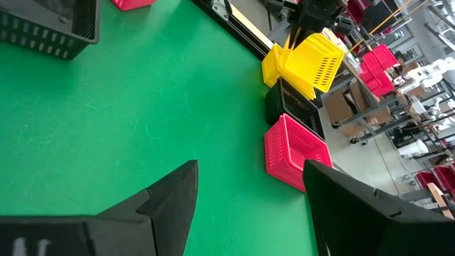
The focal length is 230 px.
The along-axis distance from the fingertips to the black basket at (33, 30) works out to 5.1 in.
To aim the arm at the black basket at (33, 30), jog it 7.4 in left and 2.6 in up.
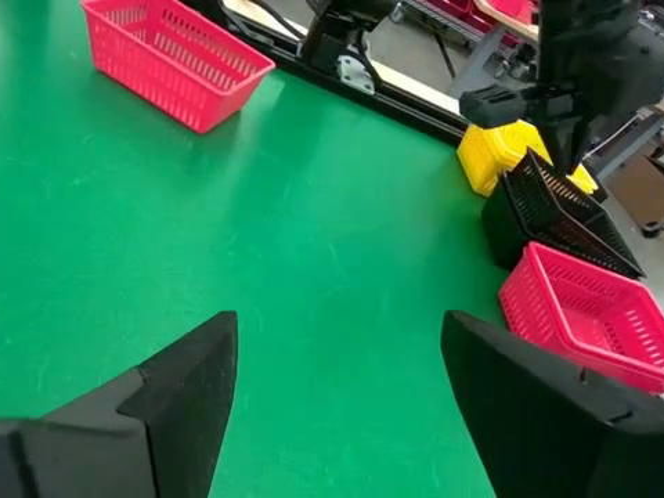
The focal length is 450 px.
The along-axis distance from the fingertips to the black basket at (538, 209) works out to 13.1 in.
